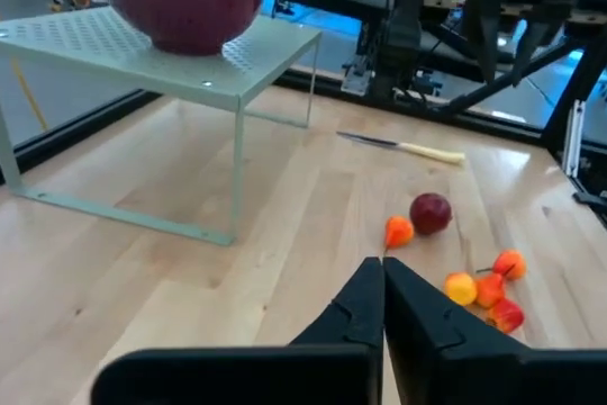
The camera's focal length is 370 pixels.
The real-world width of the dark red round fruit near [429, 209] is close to 1.8 in.
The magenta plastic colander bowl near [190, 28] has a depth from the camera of 11.8 in.
